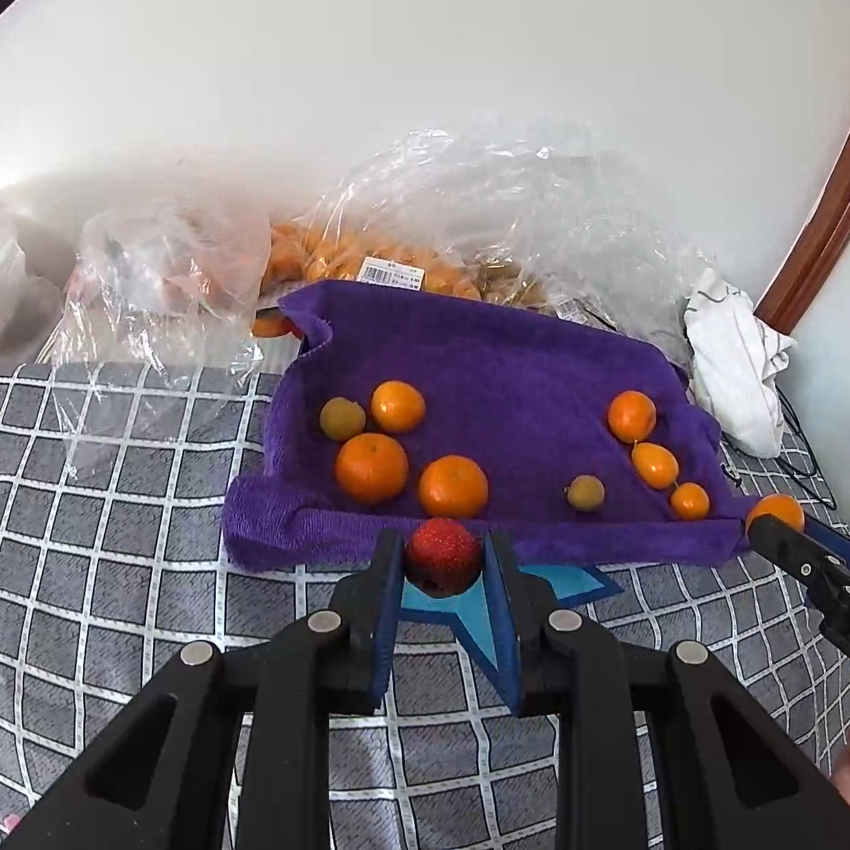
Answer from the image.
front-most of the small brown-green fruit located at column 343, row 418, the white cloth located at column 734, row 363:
small brown-green fruit
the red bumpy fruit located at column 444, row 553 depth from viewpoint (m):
0.110
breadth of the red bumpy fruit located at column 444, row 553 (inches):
0.9
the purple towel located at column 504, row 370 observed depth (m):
0.345
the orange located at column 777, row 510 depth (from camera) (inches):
6.0
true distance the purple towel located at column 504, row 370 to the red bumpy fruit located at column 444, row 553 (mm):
255
